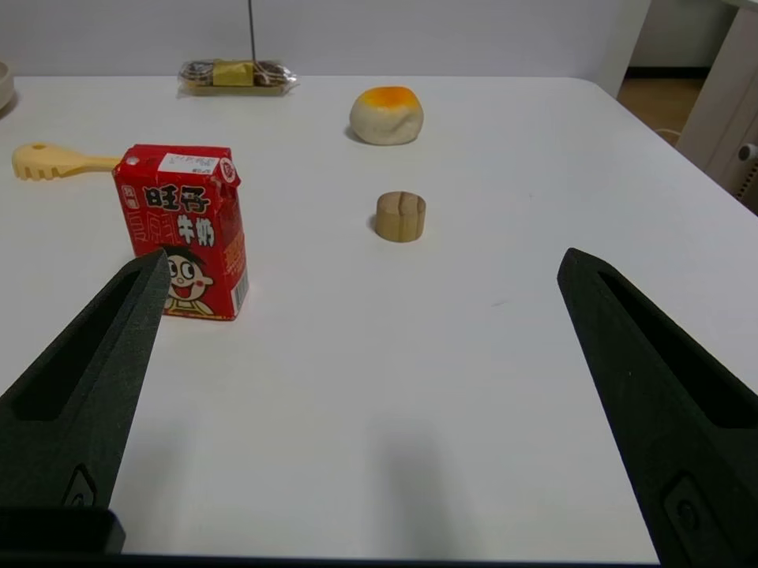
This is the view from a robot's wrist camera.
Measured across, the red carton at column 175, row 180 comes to 5 cm.
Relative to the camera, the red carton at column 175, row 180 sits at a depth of 23 cm.
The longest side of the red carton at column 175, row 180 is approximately 9 cm.
